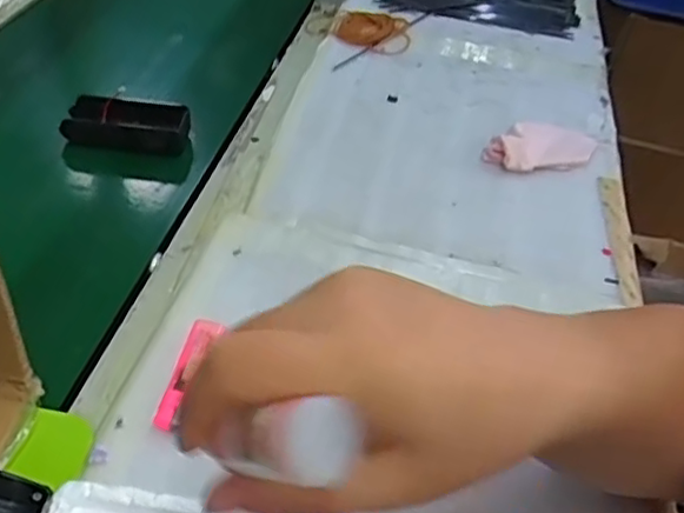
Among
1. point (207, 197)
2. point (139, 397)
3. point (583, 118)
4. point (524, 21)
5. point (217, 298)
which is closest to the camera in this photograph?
point (139, 397)

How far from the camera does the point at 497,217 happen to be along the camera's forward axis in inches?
22.51

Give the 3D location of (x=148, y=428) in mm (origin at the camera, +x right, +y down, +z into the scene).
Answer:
(-109, 97, 397)

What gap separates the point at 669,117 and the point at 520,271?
74.7 centimetres

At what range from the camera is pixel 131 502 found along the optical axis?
341mm

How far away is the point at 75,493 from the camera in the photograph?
1.121ft

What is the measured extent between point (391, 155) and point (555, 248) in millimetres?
163

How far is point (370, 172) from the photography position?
0.609m

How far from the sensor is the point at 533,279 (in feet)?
1.738

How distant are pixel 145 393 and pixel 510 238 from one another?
29.7cm

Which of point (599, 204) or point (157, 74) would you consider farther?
point (157, 74)

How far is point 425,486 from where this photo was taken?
0.219 meters

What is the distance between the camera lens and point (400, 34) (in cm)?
78.0

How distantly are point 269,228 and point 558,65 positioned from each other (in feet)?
1.423

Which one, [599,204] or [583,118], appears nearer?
[599,204]

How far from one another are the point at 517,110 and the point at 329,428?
1.851ft

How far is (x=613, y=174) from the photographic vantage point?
25.13 inches

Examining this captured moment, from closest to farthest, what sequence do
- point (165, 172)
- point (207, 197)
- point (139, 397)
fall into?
1. point (139, 397)
2. point (207, 197)
3. point (165, 172)

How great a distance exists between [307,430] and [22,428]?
9.62 inches

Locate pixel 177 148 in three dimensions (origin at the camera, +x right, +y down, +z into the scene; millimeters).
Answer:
(-140, -92, 600)

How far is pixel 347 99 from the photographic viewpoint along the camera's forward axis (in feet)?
2.252

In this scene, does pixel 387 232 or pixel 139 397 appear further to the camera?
pixel 387 232

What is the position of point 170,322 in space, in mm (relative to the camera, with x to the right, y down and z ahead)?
(-112, 43, 459)
